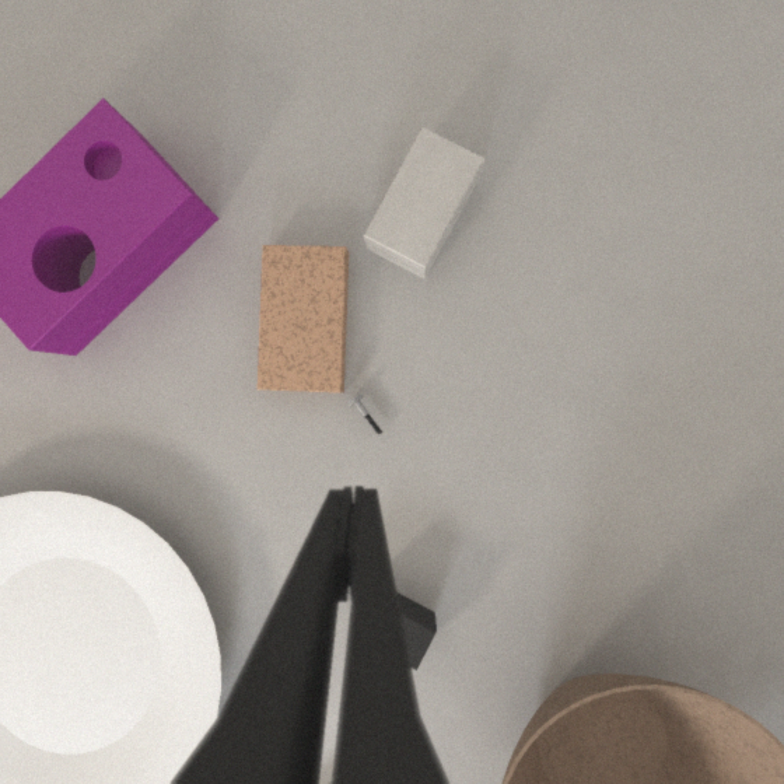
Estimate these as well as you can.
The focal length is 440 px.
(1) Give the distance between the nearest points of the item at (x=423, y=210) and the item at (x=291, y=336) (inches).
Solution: 0.5 inches
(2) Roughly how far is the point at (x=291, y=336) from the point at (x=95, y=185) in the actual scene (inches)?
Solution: 6.1 inches
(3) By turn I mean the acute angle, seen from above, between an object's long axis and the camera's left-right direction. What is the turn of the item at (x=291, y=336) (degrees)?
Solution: 88 deg
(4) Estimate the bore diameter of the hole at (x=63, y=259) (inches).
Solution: 1.7 inches
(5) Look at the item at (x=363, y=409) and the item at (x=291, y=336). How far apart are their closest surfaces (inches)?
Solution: 0.3 inches
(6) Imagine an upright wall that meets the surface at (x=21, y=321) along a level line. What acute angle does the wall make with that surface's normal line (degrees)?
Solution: 0 deg
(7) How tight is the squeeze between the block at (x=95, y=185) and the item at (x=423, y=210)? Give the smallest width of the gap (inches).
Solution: 4.4 inches
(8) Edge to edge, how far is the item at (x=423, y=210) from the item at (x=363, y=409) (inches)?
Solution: 3.6 inches
